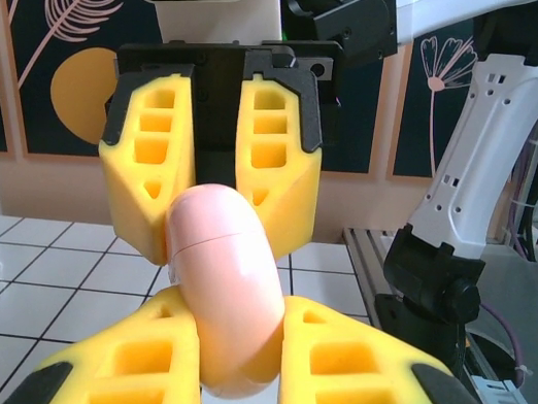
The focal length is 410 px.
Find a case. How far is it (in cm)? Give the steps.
Location: (225, 282)
Endpoints: (197, 185), (259, 391)
Span in the image = sqrt((259 - 197)^2 + (391 - 185)^2) = 215 px
True span ≈ 4.3 cm
Distance from the camera = focal length * true span / span in the image = 410 * 4.3 / 215 = 8.2 cm
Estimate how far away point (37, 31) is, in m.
0.733
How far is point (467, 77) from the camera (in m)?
0.672
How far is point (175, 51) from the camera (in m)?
0.158
